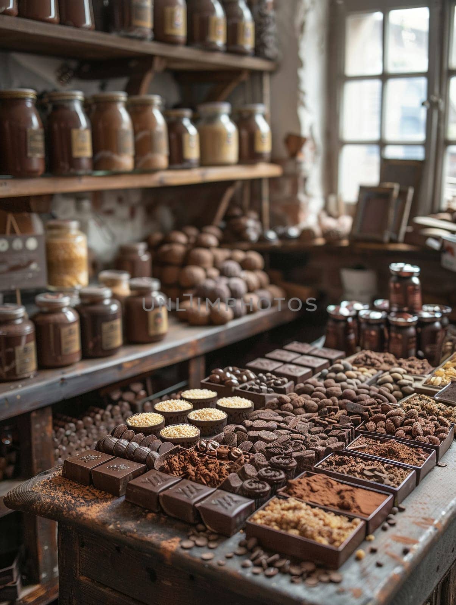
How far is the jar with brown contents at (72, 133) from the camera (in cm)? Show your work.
Edge pixels: (65, 91), (72, 176)
True size: about 33.8 cm
Apparent size = sqrt((72 - 65)^2 + (176 - 91)^2) = 85 px
Focal length: about 640 px
Distance from the camera = focal length * true size / apparent size = 640 * 33.8 / 85 = 254.5 cm
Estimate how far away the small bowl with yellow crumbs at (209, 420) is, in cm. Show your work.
Edge pixels: (187, 420), (226, 420)
True size: about 11.7 cm
Apparent size = 226 - 187 = 39 px
Distance from the camera = focal length * true size / apparent size = 640 * 11.7 / 39 = 192.0 cm
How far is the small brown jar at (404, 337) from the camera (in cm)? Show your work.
Edge pixels: (402, 311), (402, 358)
True size: about 18.7 cm
Apparent size = 358 - 311 = 47 px
Distance from the camera = focal length * true size / apparent size = 640 * 18.7 / 47 = 254.6 cm
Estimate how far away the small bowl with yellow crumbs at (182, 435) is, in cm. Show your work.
Edge pixels: (160, 430), (199, 438)
True size: about 11.4 cm
Apparent size = sqrt((199 - 160)^2 + (438 - 430)^2) = 40 px
Distance from the camera = focal length * true size / apparent size = 640 * 11.4 / 40 = 182.4 cm
